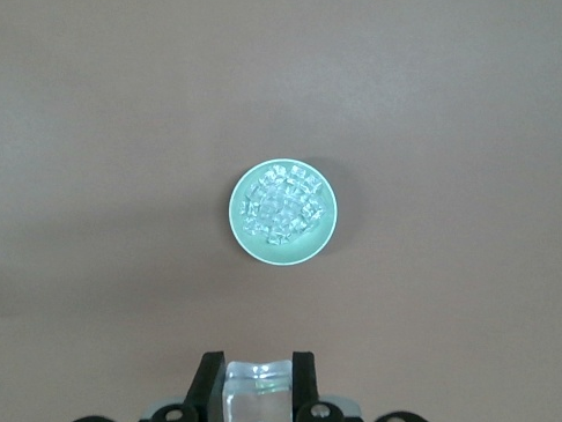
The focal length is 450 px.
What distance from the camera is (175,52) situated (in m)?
0.580

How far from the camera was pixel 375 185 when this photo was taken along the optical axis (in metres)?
0.605

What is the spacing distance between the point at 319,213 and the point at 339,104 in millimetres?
146

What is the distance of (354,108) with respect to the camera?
0.589 m

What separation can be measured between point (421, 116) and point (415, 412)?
0.433 meters

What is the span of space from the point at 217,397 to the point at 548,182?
0.609 metres

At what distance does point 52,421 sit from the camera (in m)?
0.669

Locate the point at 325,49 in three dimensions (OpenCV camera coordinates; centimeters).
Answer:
(5.8, -20.9, 57.8)

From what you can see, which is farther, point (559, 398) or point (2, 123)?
point (559, 398)

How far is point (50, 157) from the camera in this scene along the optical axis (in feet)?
1.984

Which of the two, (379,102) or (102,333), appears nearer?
(379,102)

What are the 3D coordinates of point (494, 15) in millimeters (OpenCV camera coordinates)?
(274, -251, 568)

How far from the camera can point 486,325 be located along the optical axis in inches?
25.06

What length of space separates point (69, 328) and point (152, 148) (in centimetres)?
28.9

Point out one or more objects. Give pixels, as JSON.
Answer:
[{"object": "clear ice chunk", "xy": [260, 402]}]

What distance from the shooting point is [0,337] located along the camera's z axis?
0.647 meters

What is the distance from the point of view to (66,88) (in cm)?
59.0
